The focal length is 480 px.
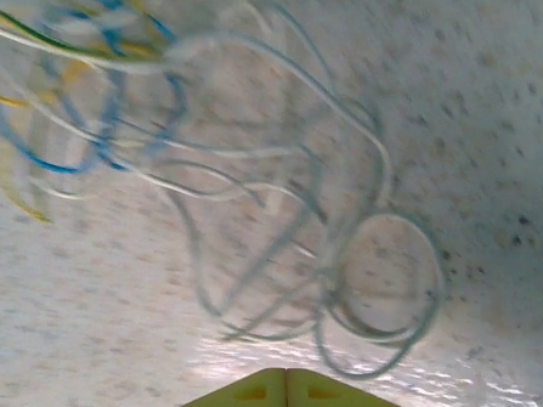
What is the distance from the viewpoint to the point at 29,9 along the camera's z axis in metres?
0.183

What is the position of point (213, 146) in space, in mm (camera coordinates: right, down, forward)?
(-19, -18, 155)

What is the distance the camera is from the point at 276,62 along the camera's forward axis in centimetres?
14.4

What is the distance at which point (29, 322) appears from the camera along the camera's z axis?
0.197 meters

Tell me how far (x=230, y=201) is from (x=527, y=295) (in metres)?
0.090

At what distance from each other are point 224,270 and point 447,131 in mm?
81

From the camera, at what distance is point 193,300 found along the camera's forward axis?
163 mm

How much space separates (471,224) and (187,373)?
107mm

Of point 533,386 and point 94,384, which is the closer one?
point 533,386

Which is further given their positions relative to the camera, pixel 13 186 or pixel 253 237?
pixel 13 186

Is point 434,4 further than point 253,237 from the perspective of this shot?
No

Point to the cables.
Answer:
[256, 190]

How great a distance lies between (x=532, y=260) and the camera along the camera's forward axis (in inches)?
4.69

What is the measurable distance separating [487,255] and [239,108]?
0.084m

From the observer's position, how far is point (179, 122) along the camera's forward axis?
0.523 ft

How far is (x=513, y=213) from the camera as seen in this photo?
0.120 m

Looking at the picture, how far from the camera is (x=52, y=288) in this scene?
19.0 cm

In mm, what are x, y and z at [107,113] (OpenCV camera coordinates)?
(-58, -32, 171)
